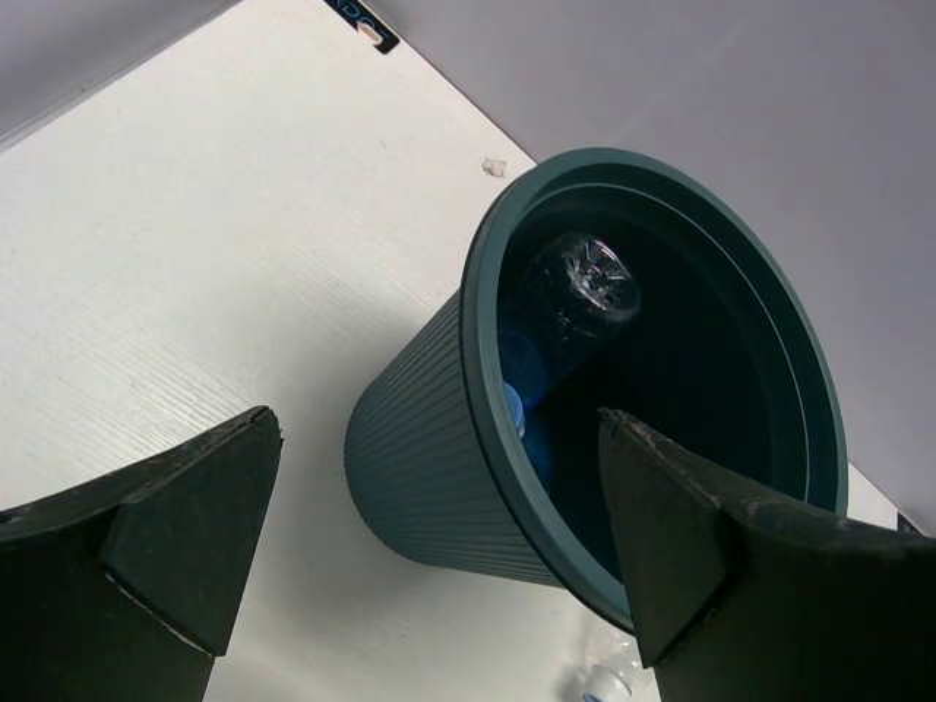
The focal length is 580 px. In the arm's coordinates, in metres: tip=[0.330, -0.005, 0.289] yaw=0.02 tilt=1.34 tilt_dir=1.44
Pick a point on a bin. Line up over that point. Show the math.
Bin: pixel (424, 468)
Going straight down, the gripper lands at: (226, 529)
Error right in the picture: about 0.061 m
Error up in the picture: about 0.018 m
Picture right, in the arm's axes = (cos(yaw), sin(yaw)) = (cos(0.02), sin(0.02)) = (1.000, 0.020)
Picture up, in the arm's axes = (-sin(yaw), cos(yaw)) = (-0.020, 1.000)
Move = error right * picture right + error up * picture up = 0.061 * (1.000, 0.020) + 0.018 * (-0.020, 1.000) = (0.061, 0.019) m
Target = tip + move = (0.330, -0.005) + (0.061, 0.019) = (0.391, 0.014) m
Length of the move = sqrt(0.061^2 + 0.019^2) = 0.064 m
Already lined up (within 0.02 m)? 0.064 >= 0.02, so no
